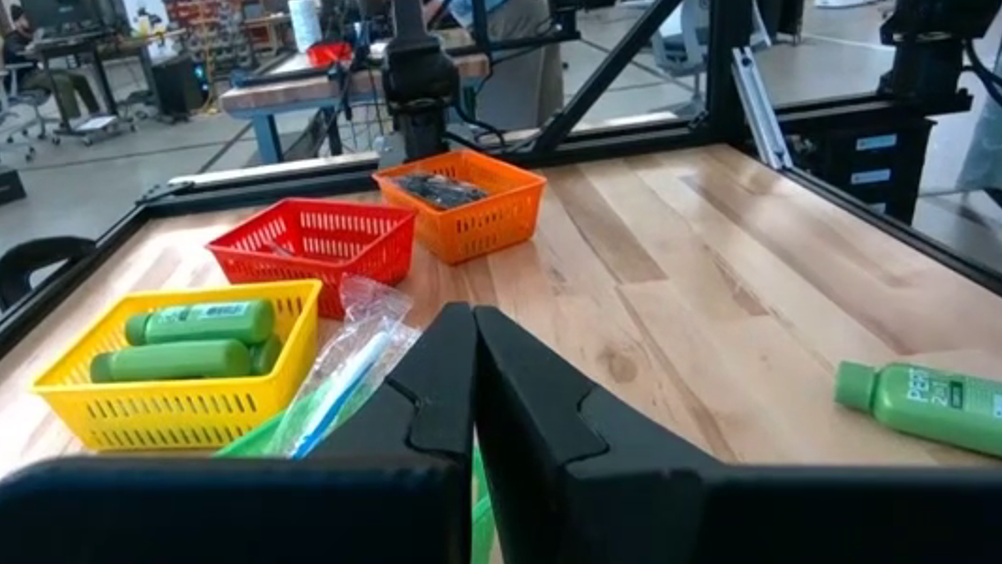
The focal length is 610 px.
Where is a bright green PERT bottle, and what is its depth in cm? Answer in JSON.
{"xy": [948, 408], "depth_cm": 27.7}
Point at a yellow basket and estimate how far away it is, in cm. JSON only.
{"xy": [151, 414], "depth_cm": 34.8}
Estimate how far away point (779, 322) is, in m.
0.39
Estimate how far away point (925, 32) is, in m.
0.67
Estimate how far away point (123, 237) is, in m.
0.70
